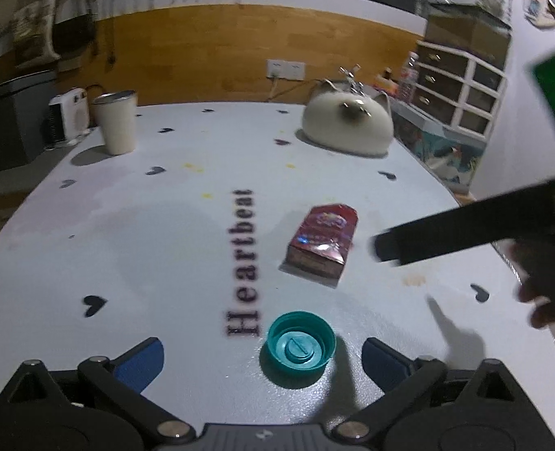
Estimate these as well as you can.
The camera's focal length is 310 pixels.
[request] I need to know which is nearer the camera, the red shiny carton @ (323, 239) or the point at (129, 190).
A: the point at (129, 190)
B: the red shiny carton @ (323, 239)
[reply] B
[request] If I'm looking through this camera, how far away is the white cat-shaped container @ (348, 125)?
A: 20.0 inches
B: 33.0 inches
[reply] A
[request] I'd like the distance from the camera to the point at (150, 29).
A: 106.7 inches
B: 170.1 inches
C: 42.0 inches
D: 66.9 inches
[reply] C
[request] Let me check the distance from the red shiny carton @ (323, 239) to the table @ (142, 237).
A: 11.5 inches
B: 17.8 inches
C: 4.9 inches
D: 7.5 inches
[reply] D
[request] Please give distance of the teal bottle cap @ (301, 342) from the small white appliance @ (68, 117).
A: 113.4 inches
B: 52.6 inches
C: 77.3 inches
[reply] B
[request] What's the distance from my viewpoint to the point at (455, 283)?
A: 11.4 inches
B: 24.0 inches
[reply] A
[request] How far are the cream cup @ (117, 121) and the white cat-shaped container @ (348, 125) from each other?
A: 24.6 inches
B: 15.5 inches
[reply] B
